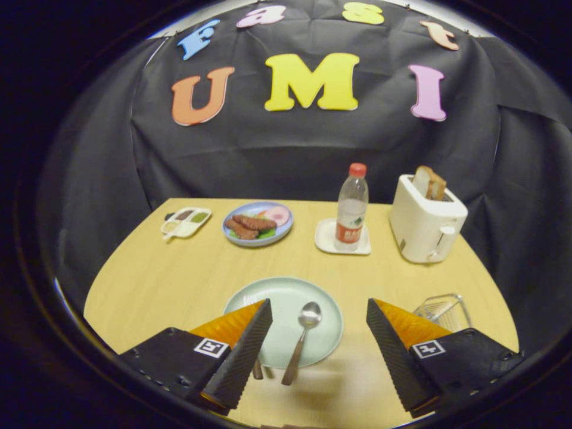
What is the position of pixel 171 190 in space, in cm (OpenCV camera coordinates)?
(-63.5, -14.8, 90.0)

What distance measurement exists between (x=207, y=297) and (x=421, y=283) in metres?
0.473

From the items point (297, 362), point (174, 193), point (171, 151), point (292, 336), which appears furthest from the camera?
point (174, 193)

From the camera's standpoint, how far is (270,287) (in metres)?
0.361

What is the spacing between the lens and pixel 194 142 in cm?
74.6

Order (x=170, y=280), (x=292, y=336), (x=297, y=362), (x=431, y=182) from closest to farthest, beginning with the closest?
(x=297, y=362) → (x=292, y=336) → (x=431, y=182) → (x=170, y=280)

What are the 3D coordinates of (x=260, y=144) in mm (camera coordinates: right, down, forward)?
(-112, -319, 720)

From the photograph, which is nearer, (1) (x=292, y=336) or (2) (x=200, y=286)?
(1) (x=292, y=336)

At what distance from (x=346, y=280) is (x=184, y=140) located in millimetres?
910

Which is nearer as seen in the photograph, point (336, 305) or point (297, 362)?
point (297, 362)

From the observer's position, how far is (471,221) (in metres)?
0.623

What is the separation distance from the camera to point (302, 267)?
423 millimetres

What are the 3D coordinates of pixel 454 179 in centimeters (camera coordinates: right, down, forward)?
(75.0, -20.0, 60.4)

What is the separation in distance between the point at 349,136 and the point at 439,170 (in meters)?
0.437

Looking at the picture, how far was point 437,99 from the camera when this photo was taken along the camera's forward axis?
1.439ft

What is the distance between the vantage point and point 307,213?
63.0 centimetres

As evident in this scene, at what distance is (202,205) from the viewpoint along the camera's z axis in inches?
29.25

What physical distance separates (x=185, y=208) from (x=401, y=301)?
781 millimetres

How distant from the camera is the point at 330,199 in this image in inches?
31.28

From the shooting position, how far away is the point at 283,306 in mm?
324

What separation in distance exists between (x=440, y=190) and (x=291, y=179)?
56.4 centimetres

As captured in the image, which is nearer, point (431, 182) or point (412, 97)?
point (431, 182)

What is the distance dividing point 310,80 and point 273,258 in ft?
2.331
